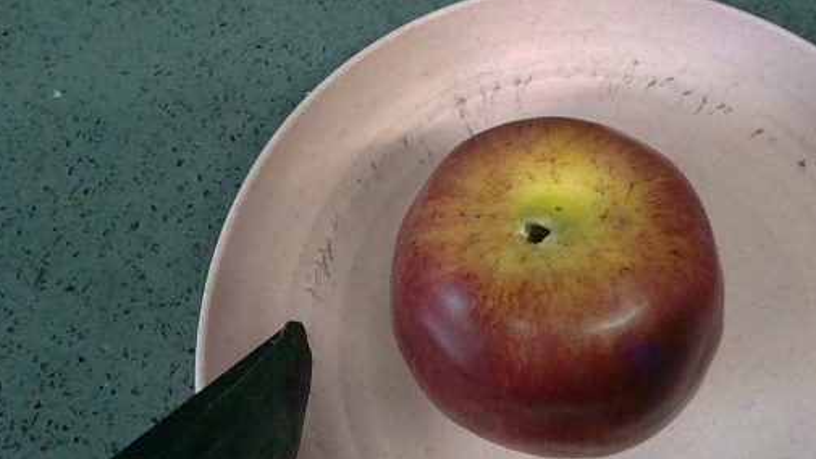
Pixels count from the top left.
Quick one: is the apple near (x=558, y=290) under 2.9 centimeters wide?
no

